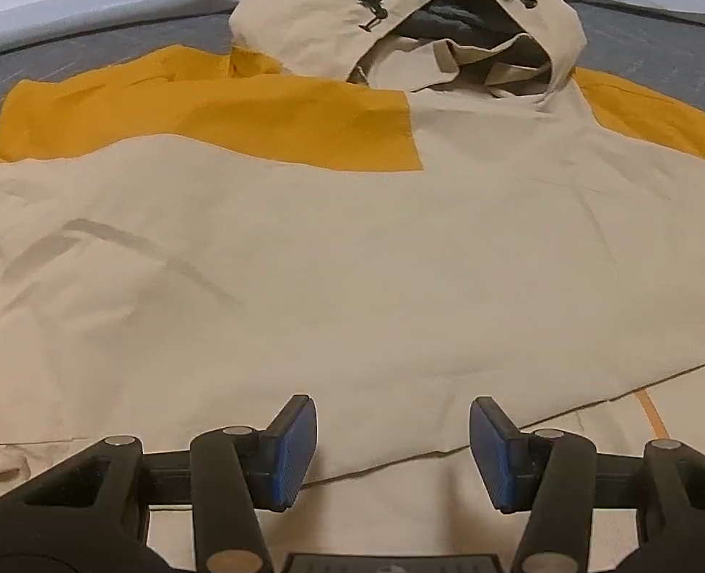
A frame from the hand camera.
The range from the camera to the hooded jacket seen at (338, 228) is 275 millimetres.
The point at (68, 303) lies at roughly 231 millimetres from the camera.
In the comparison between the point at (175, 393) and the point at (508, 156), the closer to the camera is the point at (175, 393).
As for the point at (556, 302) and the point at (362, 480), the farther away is the point at (556, 302).
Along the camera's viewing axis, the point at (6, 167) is 269 millimetres out.
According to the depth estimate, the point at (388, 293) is 257 millimetres from the camera.
